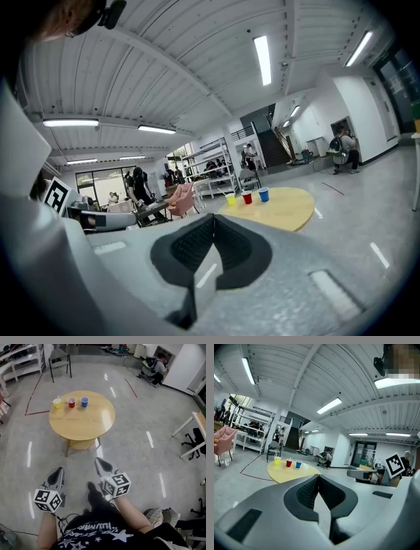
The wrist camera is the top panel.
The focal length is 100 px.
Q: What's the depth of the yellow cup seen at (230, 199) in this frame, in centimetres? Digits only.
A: 72.9
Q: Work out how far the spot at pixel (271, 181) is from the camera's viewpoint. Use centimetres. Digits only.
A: 331.9
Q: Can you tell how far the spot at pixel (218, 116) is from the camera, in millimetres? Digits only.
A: 3757
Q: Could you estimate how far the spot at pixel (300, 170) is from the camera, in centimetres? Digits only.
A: 277.1
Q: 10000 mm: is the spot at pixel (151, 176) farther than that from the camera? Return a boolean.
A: false
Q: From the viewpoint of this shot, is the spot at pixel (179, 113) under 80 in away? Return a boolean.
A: false
